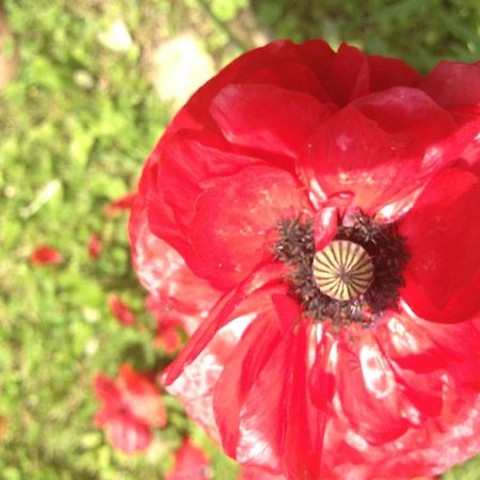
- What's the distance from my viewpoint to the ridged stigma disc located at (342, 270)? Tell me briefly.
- About 0.207 meters from the camera.
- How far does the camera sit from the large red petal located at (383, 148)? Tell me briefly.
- About 0.202 meters.
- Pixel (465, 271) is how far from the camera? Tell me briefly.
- Somewhere near 0.202 meters.
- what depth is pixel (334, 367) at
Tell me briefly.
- Around 0.230 meters.
